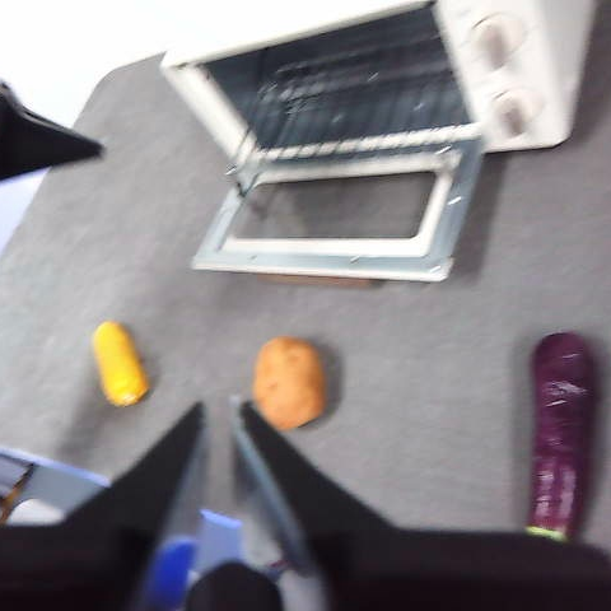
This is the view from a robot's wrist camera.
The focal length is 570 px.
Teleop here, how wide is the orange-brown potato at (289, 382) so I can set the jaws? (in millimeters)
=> About 68 mm
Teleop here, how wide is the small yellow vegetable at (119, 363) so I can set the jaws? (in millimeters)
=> About 50 mm
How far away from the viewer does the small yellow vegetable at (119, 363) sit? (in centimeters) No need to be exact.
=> About 66 cm
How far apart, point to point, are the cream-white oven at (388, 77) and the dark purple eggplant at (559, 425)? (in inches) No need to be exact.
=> About 17 in
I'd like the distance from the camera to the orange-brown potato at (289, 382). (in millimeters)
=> About 500 mm
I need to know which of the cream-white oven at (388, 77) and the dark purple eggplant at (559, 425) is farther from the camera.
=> The cream-white oven
